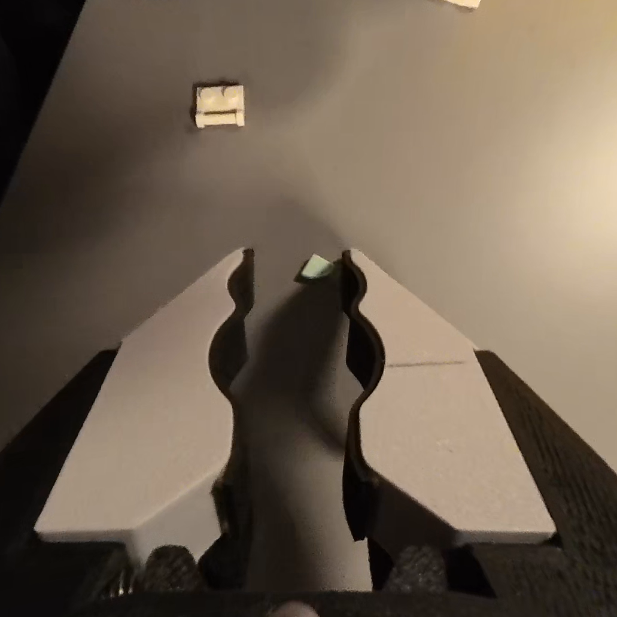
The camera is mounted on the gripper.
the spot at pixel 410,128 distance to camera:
164mm
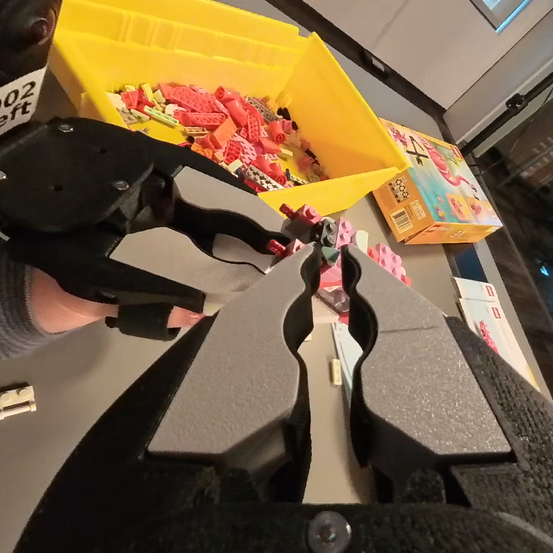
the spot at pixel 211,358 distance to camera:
87mm
